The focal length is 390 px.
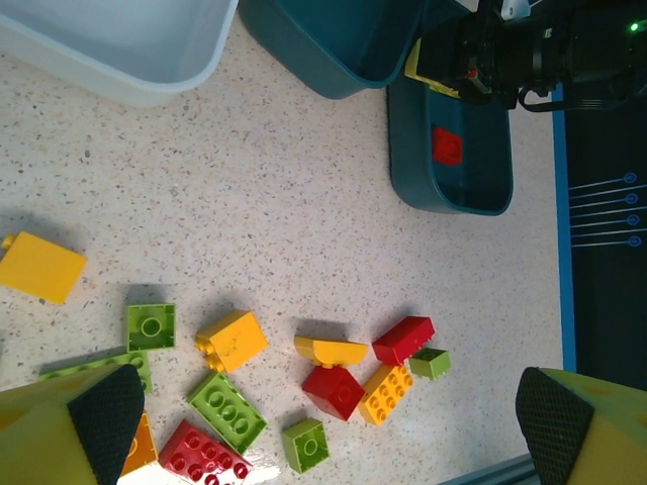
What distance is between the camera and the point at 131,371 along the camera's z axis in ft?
0.292

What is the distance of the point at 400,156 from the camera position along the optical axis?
0.421 metres

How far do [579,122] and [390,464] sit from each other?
710 millimetres

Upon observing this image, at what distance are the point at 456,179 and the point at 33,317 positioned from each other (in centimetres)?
46.8

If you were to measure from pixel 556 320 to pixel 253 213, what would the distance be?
56.6 centimetres

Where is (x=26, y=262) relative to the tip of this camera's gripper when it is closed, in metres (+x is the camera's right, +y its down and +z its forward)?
(-0.174, -0.022, 0.134)

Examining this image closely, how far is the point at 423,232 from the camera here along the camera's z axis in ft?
1.566

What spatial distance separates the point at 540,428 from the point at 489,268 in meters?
0.506

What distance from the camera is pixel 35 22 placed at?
0.266 meters

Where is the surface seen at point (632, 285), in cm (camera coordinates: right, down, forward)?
(51.5, 7.3, 64.9)

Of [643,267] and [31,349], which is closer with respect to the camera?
[31,349]

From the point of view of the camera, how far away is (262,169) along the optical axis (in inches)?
14.09

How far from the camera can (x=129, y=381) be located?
0.087m

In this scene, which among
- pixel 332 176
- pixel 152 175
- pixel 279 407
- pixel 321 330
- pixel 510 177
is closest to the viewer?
pixel 152 175

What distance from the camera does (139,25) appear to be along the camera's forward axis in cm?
30.4

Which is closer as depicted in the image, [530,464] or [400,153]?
[400,153]

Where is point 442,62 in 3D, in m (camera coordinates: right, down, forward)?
(0.108, -0.163, 0.354)

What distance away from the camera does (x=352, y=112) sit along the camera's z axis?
1.406 ft

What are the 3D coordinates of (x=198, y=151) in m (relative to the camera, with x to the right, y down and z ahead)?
(-0.103, -0.075, 0.325)

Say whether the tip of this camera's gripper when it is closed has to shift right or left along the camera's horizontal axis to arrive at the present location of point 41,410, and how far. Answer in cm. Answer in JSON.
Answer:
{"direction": "left", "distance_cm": 4.9}

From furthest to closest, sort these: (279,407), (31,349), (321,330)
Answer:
(321,330), (279,407), (31,349)

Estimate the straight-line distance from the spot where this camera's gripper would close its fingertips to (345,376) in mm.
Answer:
260

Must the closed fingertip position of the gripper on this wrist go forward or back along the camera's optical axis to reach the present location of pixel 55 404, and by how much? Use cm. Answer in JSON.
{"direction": "back", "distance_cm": 2.5}

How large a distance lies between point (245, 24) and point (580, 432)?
392mm

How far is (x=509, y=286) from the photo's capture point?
22.69 inches

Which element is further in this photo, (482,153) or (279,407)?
(482,153)

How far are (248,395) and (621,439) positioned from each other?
30.5 centimetres
